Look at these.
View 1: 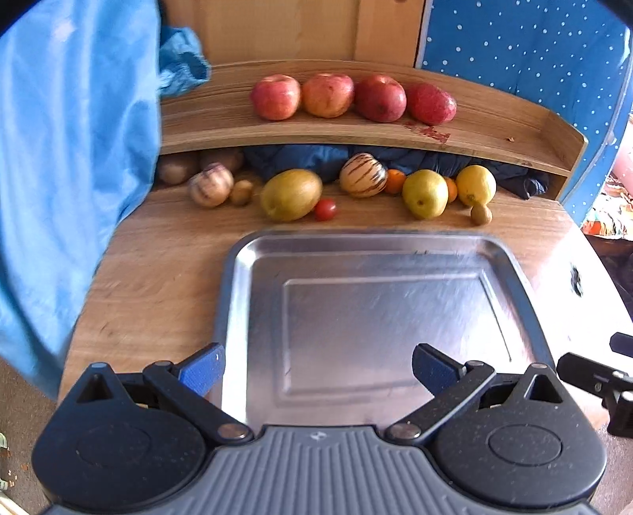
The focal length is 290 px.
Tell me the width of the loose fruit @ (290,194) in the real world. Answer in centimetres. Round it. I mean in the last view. Approximately 7 cm
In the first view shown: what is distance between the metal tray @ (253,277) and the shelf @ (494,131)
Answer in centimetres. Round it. Approximately 43 cm
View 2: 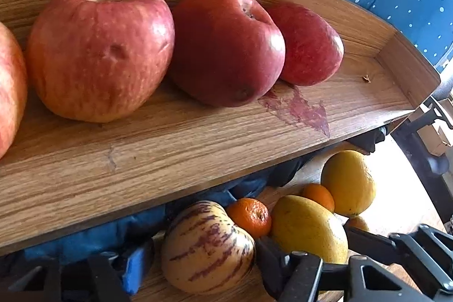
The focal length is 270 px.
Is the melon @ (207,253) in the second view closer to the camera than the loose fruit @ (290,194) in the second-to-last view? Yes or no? Yes
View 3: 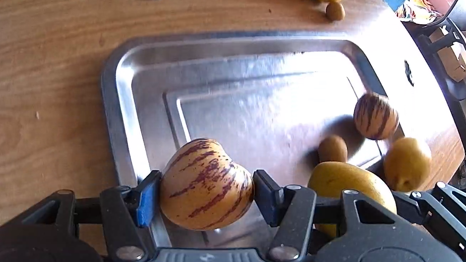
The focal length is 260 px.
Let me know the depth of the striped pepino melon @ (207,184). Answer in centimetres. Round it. Approximately 12 cm
